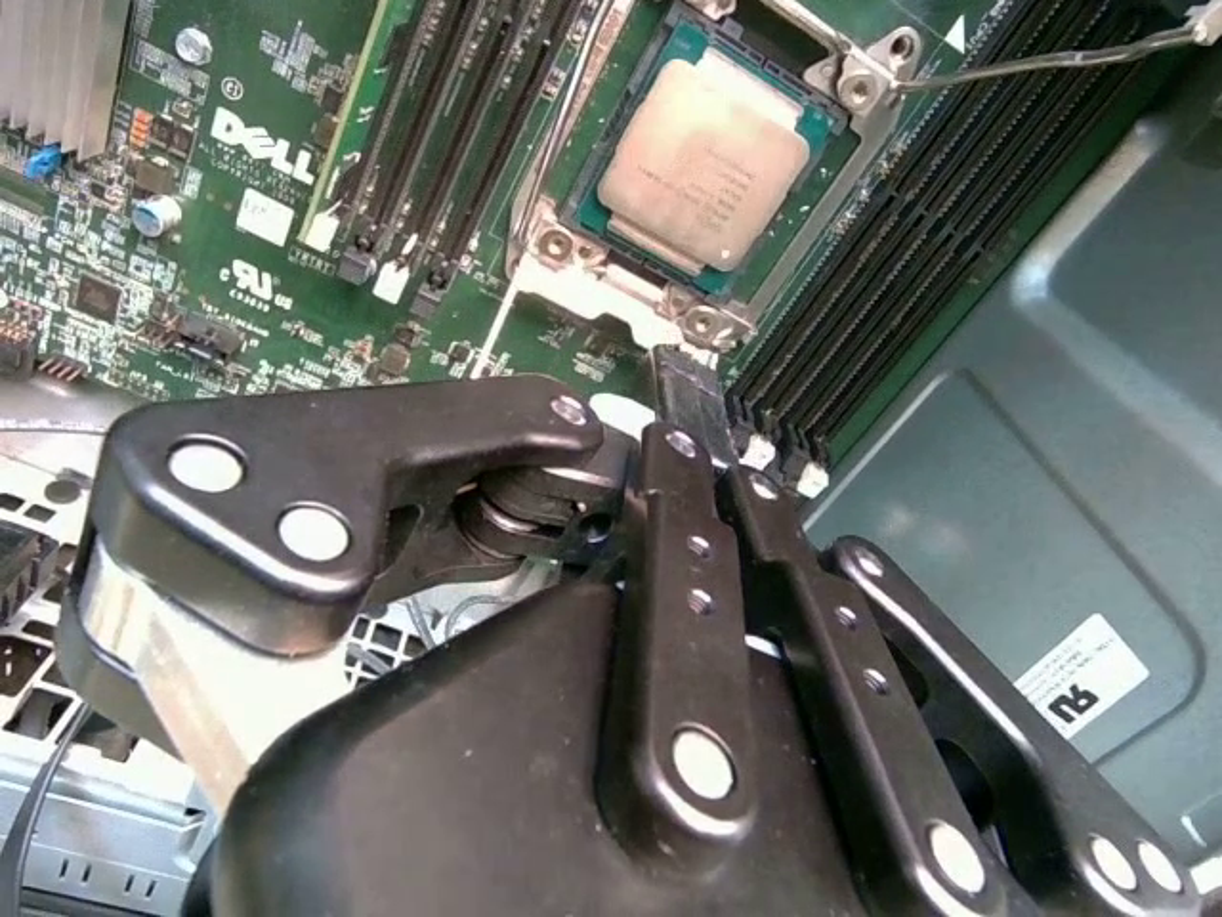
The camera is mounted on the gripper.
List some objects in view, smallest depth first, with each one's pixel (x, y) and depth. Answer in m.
- silver metal heatsink: [60, 60], 0.172 m
- green motherboard: [277, 195], 0.198 m

